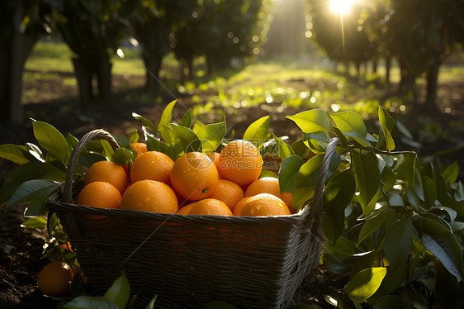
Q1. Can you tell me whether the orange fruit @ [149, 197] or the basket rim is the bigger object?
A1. the basket rim

